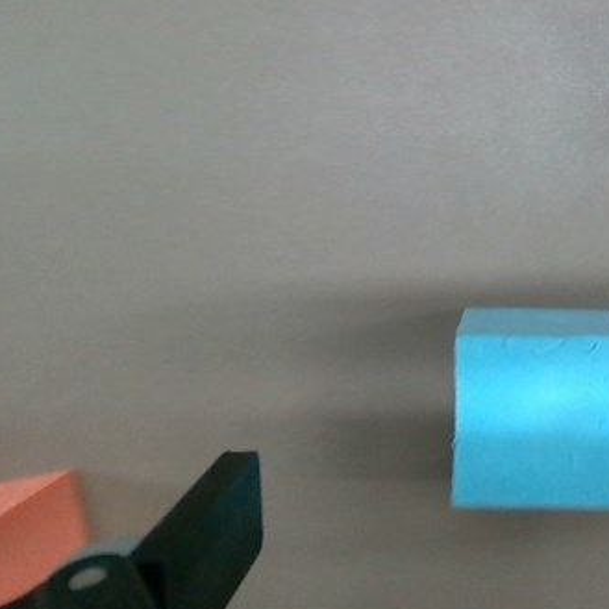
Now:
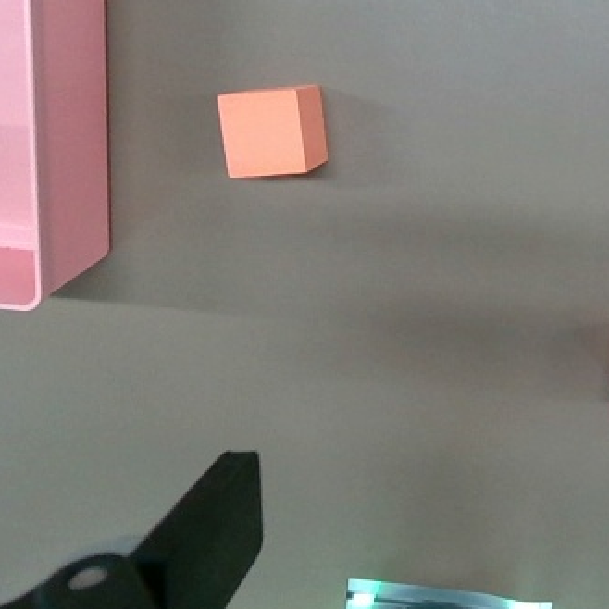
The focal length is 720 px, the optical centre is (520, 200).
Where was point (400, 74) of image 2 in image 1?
[220, 431]
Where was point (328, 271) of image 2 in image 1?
out of view
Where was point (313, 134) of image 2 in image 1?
hidden
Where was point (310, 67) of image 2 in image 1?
[48, 436]
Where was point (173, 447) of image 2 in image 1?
out of view
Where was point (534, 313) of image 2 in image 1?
out of view
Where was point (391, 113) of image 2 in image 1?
hidden
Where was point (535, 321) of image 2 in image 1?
out of view
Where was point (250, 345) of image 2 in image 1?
out of view
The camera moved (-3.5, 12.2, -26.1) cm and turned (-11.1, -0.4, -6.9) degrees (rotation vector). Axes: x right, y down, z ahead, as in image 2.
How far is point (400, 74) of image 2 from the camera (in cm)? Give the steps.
Match in image 1: (220, 431)
Lens distortion: small
With the camera's turn undone = (220, 431) rotated by (11.1, 0.4, 6.9) degrees = (220, 249)
Shift in x = 220 - 400 = -180 px
Pixels from centre = 220 - 520 = -300 px
Depth = (focal length * move right - pixels from centre * move ahead) / shift = (720 * (-3.5) - (-300) * (-26.1)) / (-180) = (-2520 - 7830) / (-180) = -10350 / (-180) = 57.5 cm
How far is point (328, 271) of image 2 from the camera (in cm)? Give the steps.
Match in image 1: out of view, so can't triangulate
Estimated depth ≈ 60.9 cm
